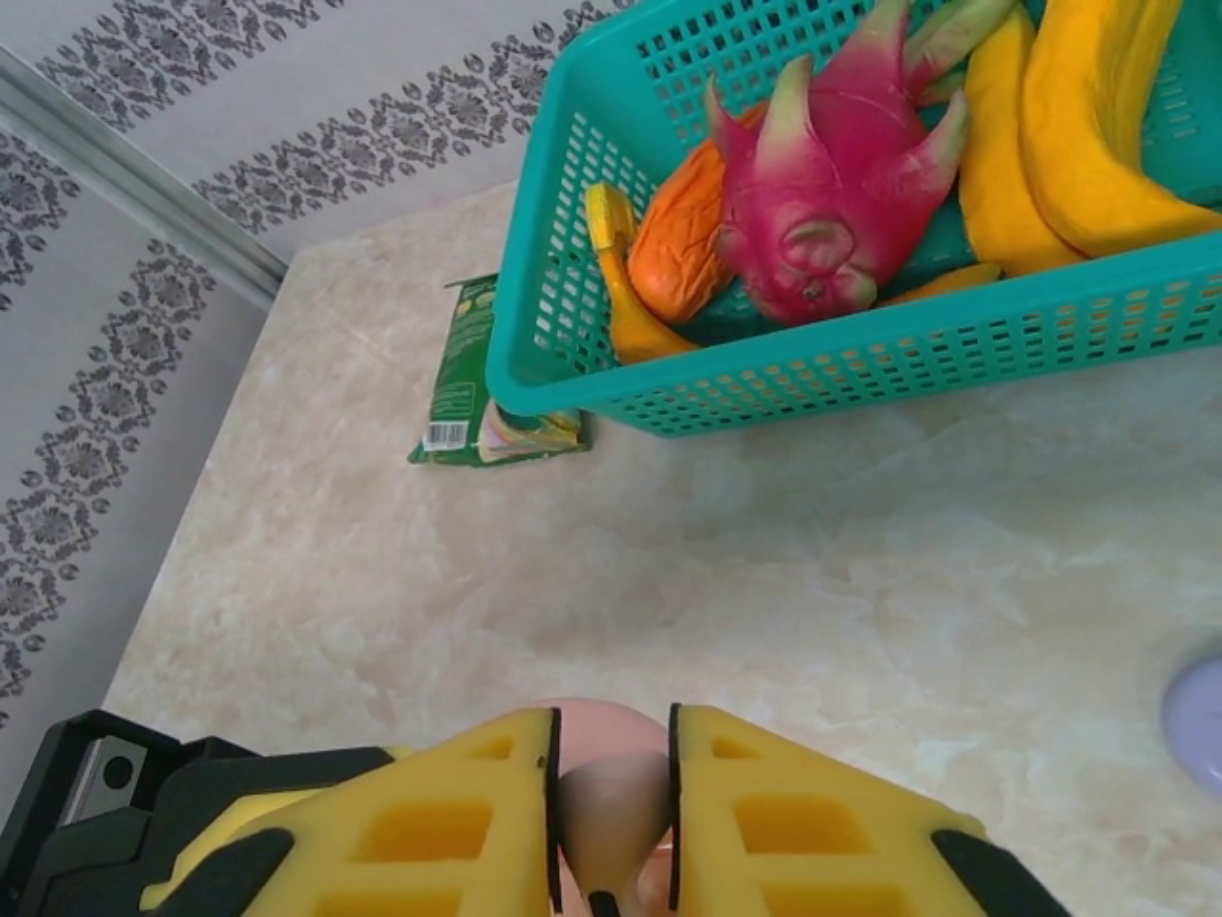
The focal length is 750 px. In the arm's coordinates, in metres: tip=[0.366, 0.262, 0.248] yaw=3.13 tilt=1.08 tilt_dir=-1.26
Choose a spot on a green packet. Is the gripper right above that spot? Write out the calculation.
Green packet: pixel (472, 430)
Going straight down, the gripper lands at: (616, 750)
Offset right in the image ≈ -0.223 m
Offset up in the image ≈ 0.241 m
Image right, in the arm's axes = (cos(yaw), sin(yaw)) = (cos(3.13), sin(3.13)) = (-1.000, 0.012)
Image up, in the arm's axes = (-sin(yaw), cos(yaw)) = (-0.012, -1.000)
Move = offset right × image right + offset up × image up = -0.223 × (-1.000, 0.012) + 0.241 × (-0.012, -1.000) = (0.220, -0.244) m
Target = tip + move = (0.366, 0.262) + (0.220, -0.244) = (0.586, 0.018) m
Length of the move = √(0.220² + (-0.244)²) = 0.329 m
Lined up (within 0.02 m)? 0.329 ≥ 0.02, so no
